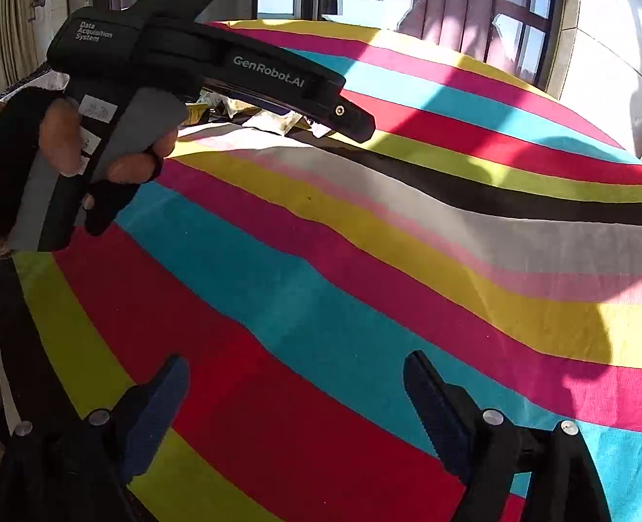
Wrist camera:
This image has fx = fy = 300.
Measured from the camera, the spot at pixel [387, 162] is 0.335 metres away.
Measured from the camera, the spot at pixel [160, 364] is 0.145 metres away.
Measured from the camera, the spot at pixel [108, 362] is 0.139 metres away.
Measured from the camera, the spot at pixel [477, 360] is 0.167 metres away.
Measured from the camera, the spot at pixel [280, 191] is 0.270 metres away.
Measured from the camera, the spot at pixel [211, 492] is 0.103 metres away.
